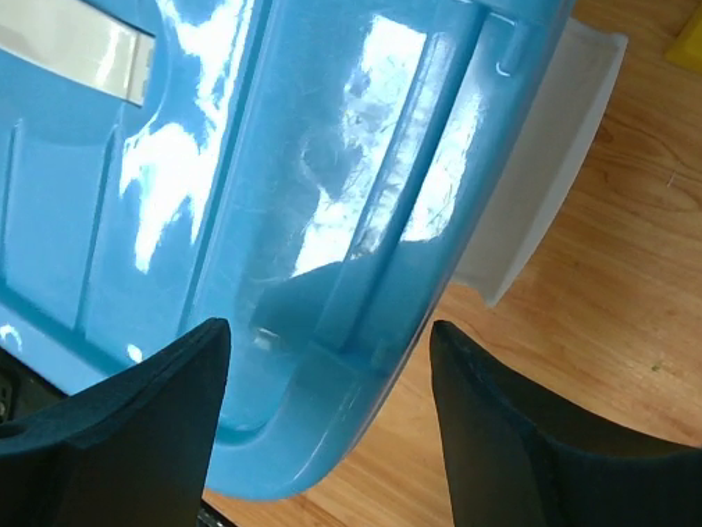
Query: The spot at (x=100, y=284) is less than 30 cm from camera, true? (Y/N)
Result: Y
